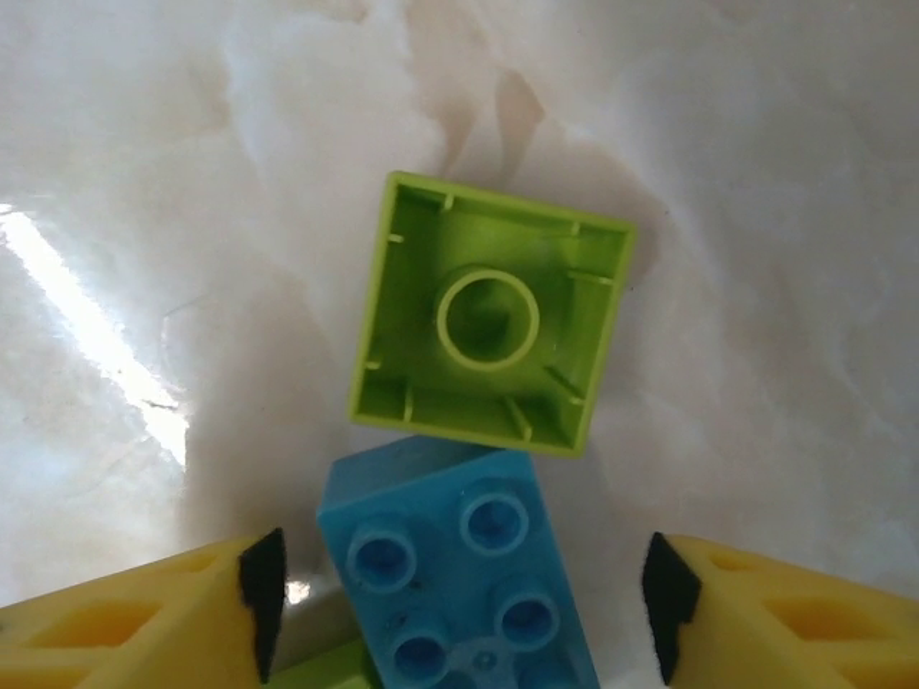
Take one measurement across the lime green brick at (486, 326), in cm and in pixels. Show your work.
Real span ≈ 3.1 cm
Endpoints: (464, 439), (513, 197)
Span in the image = √((513 - 464)² + (439 - 197)²) = 247 px
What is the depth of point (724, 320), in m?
0.099
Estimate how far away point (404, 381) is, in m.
0.087
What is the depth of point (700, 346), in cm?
10.0
